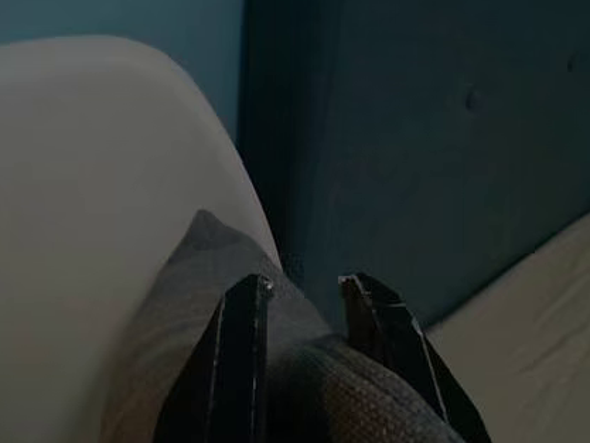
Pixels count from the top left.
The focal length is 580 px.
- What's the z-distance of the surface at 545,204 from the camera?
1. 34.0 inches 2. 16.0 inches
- 1
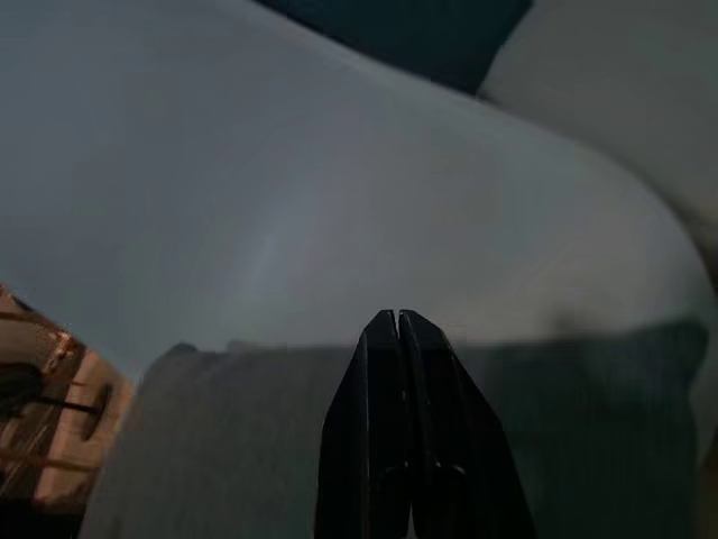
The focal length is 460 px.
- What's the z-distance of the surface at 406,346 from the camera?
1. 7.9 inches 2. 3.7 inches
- 2
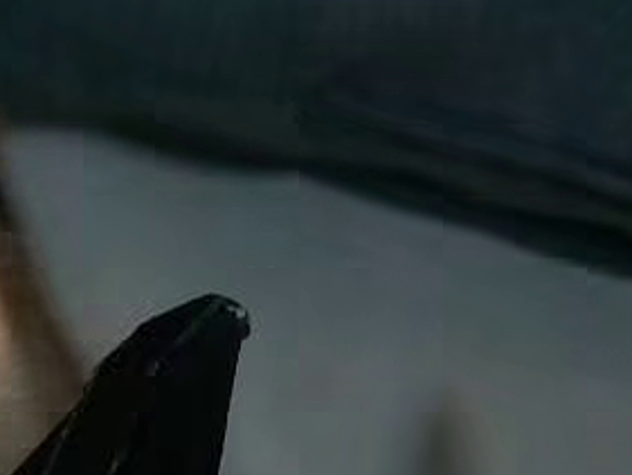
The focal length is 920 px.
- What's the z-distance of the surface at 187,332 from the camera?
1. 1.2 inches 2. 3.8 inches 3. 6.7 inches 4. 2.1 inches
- 2
